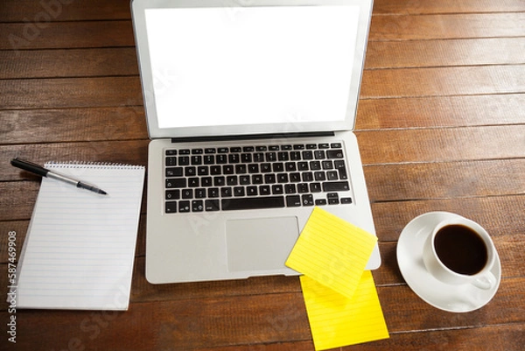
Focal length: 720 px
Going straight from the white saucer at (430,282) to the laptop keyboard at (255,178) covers 28.1 cm.
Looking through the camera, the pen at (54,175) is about 102.5 cm away.
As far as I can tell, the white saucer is 97.2 cm from the camera.
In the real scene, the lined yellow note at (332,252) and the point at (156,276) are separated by 24.3 cm, point to point.
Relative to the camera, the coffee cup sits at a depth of 94.0 cm.
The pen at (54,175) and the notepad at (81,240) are 11.0 cm apart.
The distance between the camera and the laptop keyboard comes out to 102.7 cm.
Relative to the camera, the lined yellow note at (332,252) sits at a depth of 99.3 cm.
